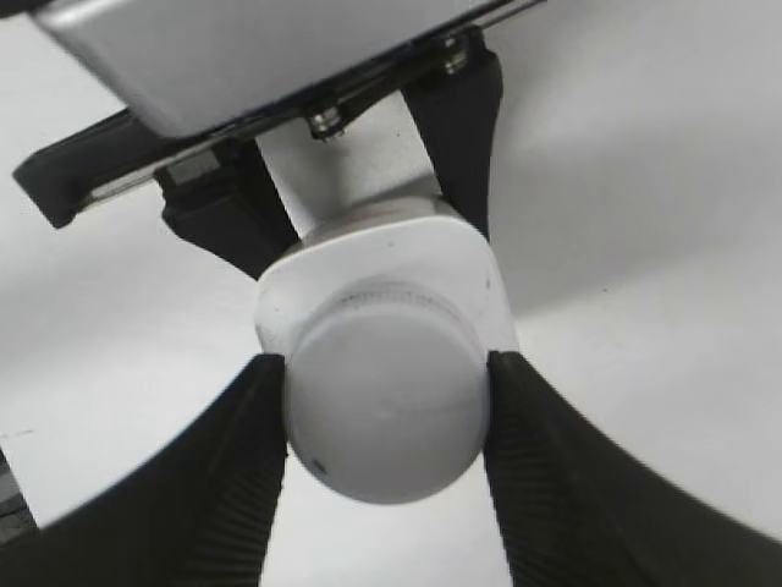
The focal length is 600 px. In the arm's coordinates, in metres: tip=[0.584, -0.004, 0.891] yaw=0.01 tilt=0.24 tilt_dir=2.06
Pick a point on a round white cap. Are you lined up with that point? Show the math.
Round white cap: at (385, 396)
Spot straight below the gripper: (387, 397)
Error right in the picture ≈ 0.001 m
Error up in the picture ≈ 0.007 m
Picture right, in the arm's axes = (cos(yaw), sin(yaw)) = (cos(0.01), sin(0.01)) = (1.000, 0.010)
Picture up, in the arm's axes = (-sin(yaw), cos(yaw)) = (-0.010, 1.000)
Move = error right · picture right + error up · picture up = 0.001 · (1.000, 0.010) + 0.007 · (-0.010, 1.000) = (0.001, 0.007) m
New position = tip + move = (0.584, -0.004) + (0.001, 0.007) = (0.585, 0.003) m
Length of the move = √(0.001² + 0.007²) = 0.007 m
Lined up (within 0.02 m)? 0.007 < 0.02, so yes
